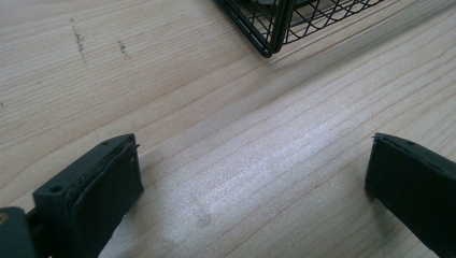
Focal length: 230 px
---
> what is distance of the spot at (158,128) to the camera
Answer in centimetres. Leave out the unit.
11.0
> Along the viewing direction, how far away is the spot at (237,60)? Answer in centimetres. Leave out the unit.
12.7
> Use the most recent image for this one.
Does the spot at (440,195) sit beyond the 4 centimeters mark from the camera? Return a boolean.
true
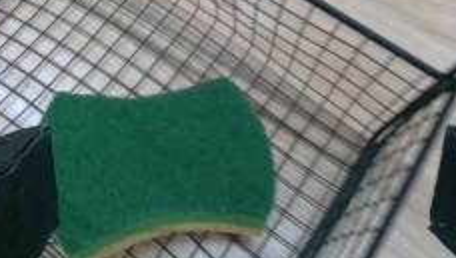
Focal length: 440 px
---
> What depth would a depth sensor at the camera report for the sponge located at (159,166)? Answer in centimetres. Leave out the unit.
18.4
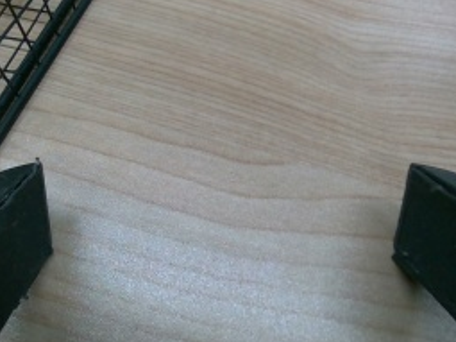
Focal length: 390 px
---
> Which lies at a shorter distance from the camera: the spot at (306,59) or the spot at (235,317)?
spot at (235,317)
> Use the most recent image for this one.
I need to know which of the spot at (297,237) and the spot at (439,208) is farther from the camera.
spot at (297,237)
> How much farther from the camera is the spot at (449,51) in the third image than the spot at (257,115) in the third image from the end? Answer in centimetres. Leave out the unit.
2.2
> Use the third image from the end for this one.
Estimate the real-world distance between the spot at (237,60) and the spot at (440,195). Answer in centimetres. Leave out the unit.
10.0
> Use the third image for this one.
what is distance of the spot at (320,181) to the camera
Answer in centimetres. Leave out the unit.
10.9
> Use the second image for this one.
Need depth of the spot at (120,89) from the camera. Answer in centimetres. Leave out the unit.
23.5
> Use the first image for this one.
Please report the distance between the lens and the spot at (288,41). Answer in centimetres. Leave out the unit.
13.2
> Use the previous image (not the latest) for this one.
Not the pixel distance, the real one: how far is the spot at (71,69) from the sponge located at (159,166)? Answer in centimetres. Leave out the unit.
9.3
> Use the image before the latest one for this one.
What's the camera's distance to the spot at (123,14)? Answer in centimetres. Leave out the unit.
25.2
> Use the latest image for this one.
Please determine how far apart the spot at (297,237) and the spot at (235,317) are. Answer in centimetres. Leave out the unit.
2.6
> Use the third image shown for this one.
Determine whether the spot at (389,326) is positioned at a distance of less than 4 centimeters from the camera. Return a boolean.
false
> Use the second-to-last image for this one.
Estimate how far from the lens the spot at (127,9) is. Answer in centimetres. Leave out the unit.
25.1
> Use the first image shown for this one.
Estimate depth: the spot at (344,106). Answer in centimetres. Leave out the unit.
11.4
